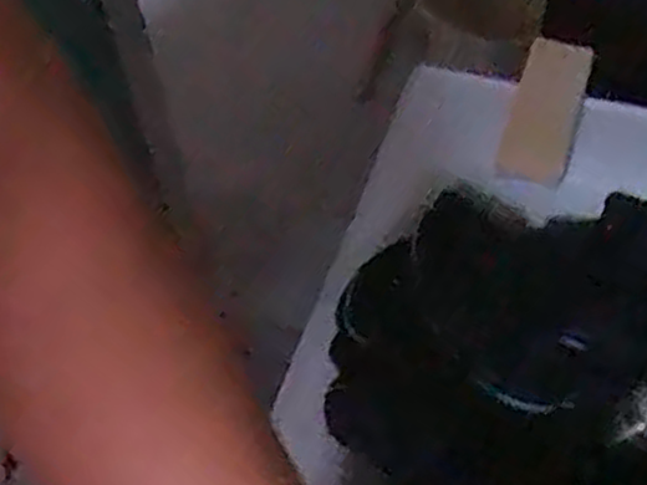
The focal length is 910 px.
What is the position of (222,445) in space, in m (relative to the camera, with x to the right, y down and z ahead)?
(-0.032, 0.066, 0.302)

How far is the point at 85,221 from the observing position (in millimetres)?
291

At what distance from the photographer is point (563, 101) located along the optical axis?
656 millimetres

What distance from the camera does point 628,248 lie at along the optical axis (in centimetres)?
62.9

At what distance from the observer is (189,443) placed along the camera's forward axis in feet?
0.983

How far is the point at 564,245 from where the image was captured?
0.636m

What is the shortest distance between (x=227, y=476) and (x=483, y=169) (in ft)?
1.315

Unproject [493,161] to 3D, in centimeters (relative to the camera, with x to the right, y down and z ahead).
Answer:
(12.3, -5.9, 65.2)

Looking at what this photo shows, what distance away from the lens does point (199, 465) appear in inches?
11.84

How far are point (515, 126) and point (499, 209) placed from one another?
0.208 feet

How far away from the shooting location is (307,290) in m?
0.580

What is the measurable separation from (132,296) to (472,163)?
15.84 inches

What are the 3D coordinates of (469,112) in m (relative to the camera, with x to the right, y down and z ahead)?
(0.107, -0.095, 0.659)

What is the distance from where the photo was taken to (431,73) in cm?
66.8

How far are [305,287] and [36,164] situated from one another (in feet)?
1.010

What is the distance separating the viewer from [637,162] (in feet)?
2.099
